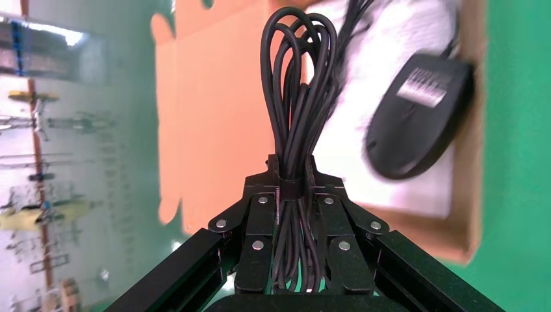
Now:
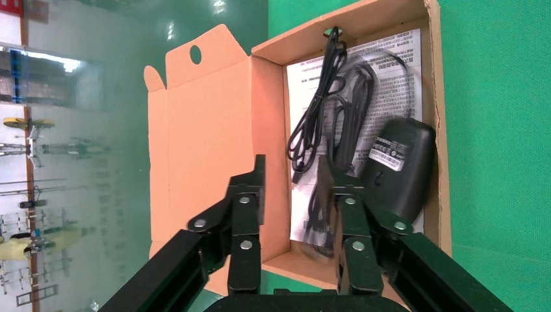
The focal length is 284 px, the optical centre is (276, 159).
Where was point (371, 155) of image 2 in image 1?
[400, 95]
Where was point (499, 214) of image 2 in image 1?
[541, 155]
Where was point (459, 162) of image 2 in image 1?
[498, 100]
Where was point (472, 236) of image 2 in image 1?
[508, 179]
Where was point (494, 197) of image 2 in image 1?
[536, 136]
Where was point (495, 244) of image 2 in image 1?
[534, 186]
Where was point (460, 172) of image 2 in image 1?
[498, 111]
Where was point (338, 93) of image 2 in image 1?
[364, 32]
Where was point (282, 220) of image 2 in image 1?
hidden
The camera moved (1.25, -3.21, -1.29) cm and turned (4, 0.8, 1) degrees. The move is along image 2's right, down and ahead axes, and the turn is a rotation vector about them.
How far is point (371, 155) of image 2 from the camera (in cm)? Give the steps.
In image 1: (400, 95)
Lens distortion: small
Corrected for the turn = (400, 95) rotated by (-4, -0.8, -1) degrees = (393, 114)
Shift in y = 114 - 155 = -41 px
Pixels from centre = 114 - 159 = -45 px
Depth = (focal length * move down - pixels from centre * move ahead) / shift = (284 * (-3.21) - (-45) * (-1.29)) / (-41) = (-911.64 - 58.05) / (-41) = -969.69 / (-41) = 23.7 cm
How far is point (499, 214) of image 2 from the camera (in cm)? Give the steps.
In image 1: (541, 155)
Lens distortion: small
Corrected for the turn = (541, 155) rotated by (-4, -0.8, -1) degrees = (534, 170)
Shift in y = 170 - 214 = -44 px
Pixels from centre = 170 - 159 = 11 px
Depth = (focal length * move down - pixels from centre * move ahead) / shift = (284 * (-3.21) - 11 * (-1.29)) / (-44) = (-911.64 - (-14.19)) / (-44) = -897.45 / (-44) = 20.4 cm
